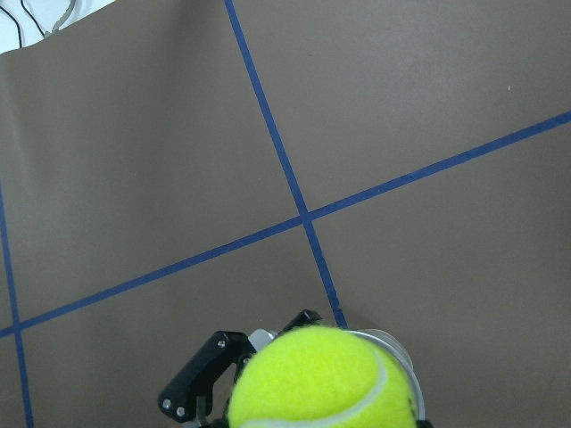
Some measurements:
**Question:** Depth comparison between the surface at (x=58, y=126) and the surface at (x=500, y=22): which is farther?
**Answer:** the surface at (x=58, y=126)

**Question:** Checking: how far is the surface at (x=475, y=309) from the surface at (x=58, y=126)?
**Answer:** around 57.3 centimeters

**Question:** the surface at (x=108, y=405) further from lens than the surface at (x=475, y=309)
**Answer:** yes

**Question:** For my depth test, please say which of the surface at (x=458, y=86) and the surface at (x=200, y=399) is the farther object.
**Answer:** the surface at (x=458, y=86)

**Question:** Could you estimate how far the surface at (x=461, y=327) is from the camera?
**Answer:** around 39.9 centimeters

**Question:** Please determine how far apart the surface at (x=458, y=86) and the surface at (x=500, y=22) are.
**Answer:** around 8.5 centimeters

